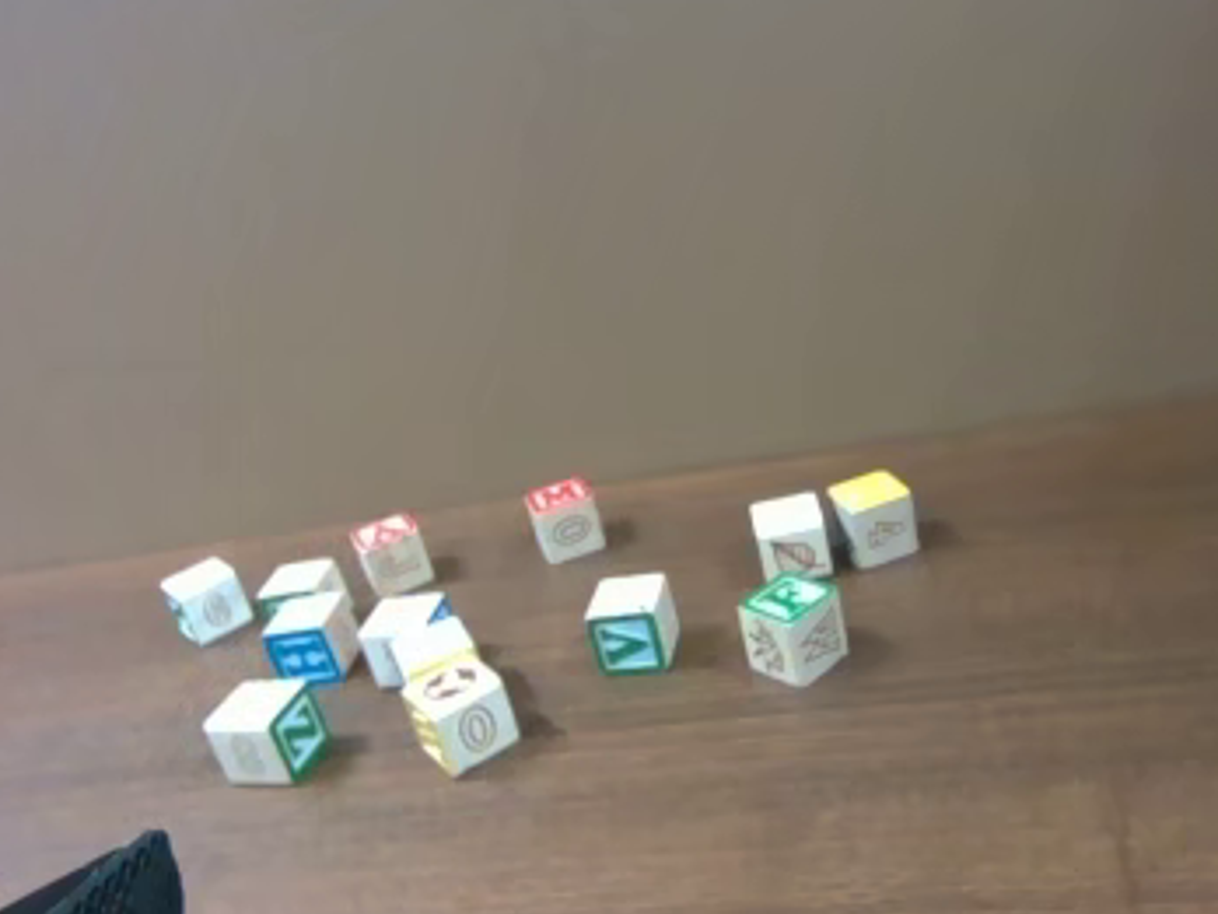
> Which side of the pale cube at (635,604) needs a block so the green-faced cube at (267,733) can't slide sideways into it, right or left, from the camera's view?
left
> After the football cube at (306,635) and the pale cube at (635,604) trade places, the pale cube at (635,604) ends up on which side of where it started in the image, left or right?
left
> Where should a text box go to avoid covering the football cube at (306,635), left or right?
right
